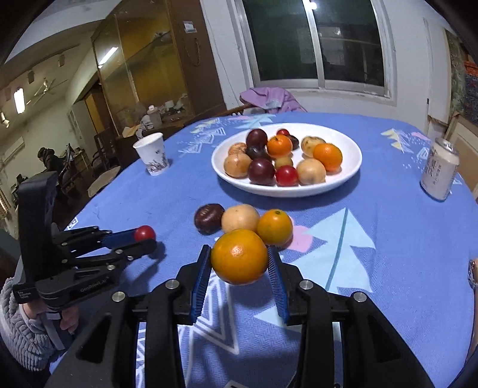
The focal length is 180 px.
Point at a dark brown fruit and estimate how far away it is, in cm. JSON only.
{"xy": [208, 218], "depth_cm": 21.6}
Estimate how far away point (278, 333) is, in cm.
12.3
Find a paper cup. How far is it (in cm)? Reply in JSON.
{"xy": [152, 158], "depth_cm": 36.5}
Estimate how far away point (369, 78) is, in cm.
86.3
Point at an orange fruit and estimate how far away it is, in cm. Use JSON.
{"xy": [239, 257], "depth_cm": 10.5}
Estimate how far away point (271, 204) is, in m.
0.244
